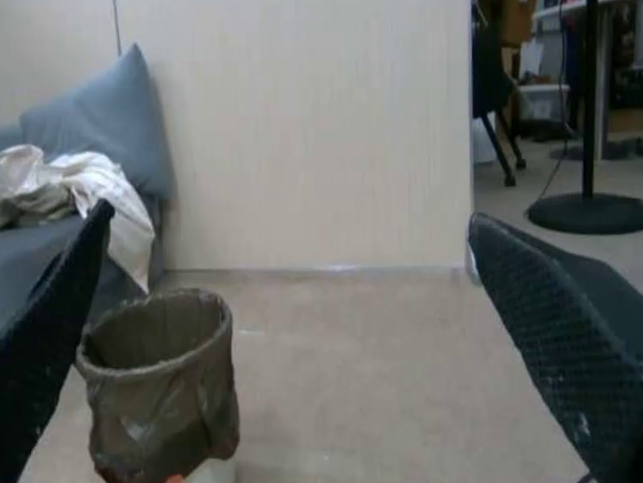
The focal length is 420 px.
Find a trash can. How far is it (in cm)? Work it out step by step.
Location: (165, 404)
Endpoints: (88, 402), (234, 391)
Size in pixels = sqrt((234 - 88)**2 + (402 - 391)**2) = 146 px
True size ~ 21.7 cm
Distance from the camera = focal length * true size / size in pixels = 420 * 21.7 / 146 = 62.4 cm
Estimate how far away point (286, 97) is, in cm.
149.0
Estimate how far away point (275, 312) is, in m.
1.319
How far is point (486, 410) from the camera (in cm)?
81.1
